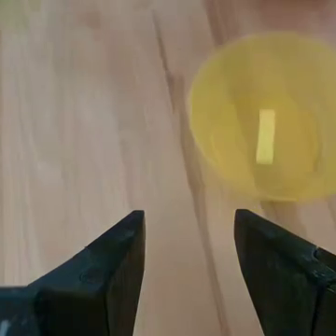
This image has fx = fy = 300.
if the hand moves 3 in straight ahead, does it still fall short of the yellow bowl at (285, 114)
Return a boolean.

True

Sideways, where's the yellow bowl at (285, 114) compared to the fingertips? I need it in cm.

Right: 8.2 cm.

